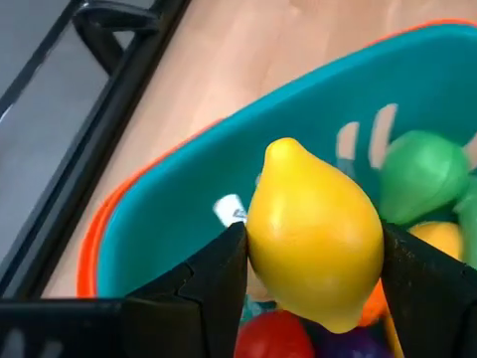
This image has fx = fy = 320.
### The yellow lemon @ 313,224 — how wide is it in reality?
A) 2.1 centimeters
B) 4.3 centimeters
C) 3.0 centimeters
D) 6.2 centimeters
B)

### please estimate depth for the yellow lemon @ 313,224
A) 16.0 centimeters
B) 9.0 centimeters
B)

